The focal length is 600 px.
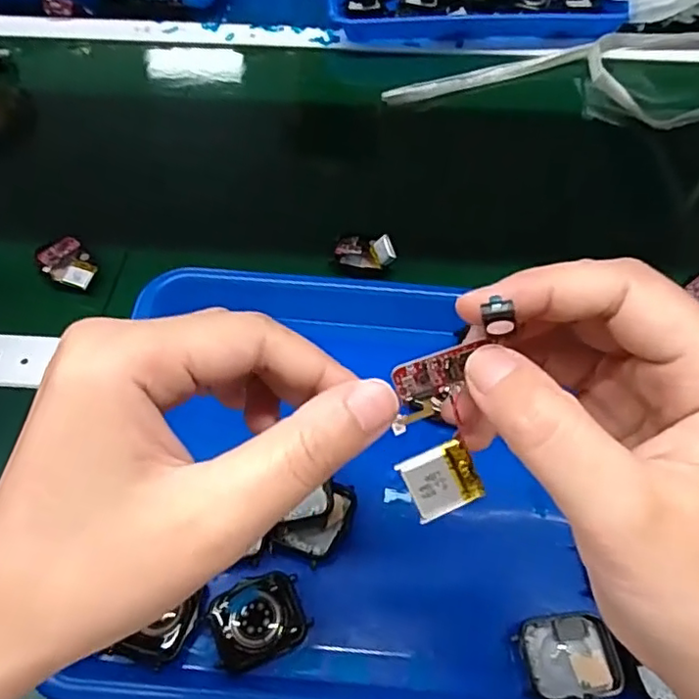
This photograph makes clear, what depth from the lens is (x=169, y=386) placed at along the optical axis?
0.14 metres

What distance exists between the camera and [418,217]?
1314 mm

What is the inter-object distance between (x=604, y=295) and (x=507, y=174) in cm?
122.6

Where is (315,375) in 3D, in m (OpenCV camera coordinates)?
(-0.009, 0.007, 0.161)

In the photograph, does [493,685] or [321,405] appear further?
[493,685]

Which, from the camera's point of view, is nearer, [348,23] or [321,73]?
[348,23]

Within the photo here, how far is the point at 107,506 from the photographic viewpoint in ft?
0.43

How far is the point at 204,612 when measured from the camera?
28.6cm

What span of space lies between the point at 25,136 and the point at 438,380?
1.53m

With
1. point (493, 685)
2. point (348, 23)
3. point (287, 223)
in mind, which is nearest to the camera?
point (493, 685)

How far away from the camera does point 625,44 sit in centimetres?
62.5

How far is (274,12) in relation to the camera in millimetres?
681

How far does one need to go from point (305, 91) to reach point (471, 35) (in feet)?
1.71

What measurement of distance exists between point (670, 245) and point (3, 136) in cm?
188.9

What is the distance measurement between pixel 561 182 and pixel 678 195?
2.368 ft

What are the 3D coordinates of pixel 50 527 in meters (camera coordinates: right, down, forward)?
(-0.066, 0.039, 0.129)

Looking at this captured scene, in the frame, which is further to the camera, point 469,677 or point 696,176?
point 696,176

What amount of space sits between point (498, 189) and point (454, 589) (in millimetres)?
1145

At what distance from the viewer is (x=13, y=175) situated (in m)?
1.45

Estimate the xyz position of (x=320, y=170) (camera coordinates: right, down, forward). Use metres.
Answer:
(-0.060, -0.370, 1.236)

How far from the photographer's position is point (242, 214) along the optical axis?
1252 millimetres

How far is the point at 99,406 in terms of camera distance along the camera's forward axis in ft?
0.43

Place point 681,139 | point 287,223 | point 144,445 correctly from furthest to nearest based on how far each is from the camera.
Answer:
point 681,139, point 287,223, point 144,445
